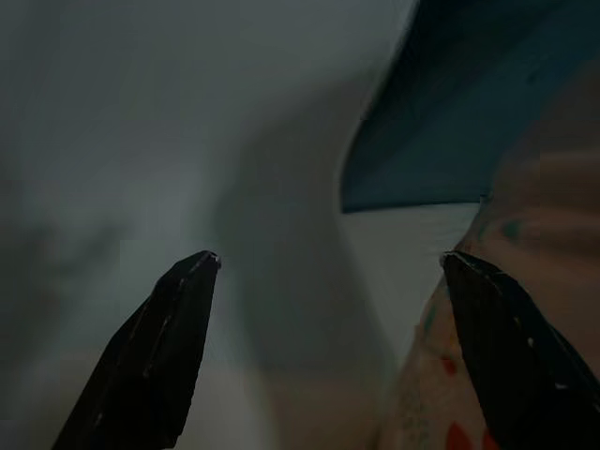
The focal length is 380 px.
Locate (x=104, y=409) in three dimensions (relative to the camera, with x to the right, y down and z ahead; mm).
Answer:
(-33, 31, 63)

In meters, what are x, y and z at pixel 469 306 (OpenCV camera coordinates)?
(0.043, 0.021, 0.098)

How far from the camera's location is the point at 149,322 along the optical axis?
77mm

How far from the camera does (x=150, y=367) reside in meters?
0.07

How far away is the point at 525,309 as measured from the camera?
0.08m

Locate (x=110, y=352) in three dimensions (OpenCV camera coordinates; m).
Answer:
(-0.038, 0.025, 0.074)

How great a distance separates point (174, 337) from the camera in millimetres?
77

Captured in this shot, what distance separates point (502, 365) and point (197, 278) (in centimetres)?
7.2

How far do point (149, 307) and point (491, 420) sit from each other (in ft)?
0.26

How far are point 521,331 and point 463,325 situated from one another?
0.091ft

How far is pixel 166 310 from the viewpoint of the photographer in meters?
0.08

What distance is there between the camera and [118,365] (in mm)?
70

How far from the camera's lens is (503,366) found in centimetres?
8.0

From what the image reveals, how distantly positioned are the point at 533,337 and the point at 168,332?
0.234ft

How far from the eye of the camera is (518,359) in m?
0.07

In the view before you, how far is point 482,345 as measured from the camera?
8.9 centimetres
